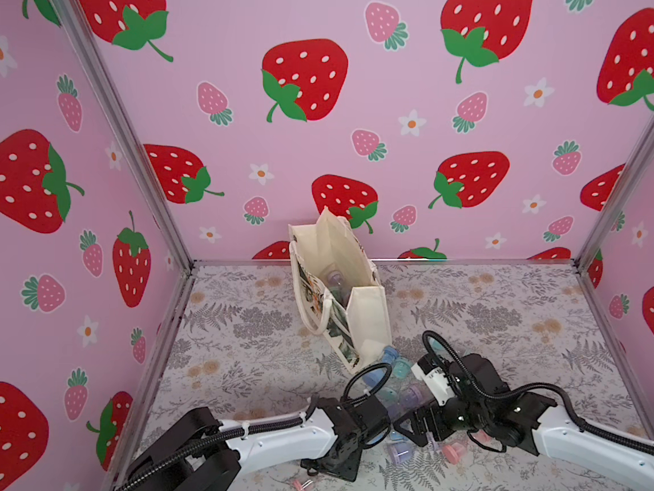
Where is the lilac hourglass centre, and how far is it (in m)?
(400, 452), 0.847 m
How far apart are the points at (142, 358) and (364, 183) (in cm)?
71.3
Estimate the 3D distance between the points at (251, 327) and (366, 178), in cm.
48.7
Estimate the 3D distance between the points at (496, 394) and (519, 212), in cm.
67.7
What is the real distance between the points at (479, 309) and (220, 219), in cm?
74.8
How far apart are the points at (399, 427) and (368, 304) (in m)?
0.256
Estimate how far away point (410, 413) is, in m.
0.735
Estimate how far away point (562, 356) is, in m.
1.038
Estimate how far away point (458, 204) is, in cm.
113.2
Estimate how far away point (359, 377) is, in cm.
82.6
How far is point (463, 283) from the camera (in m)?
1.197
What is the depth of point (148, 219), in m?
1.099
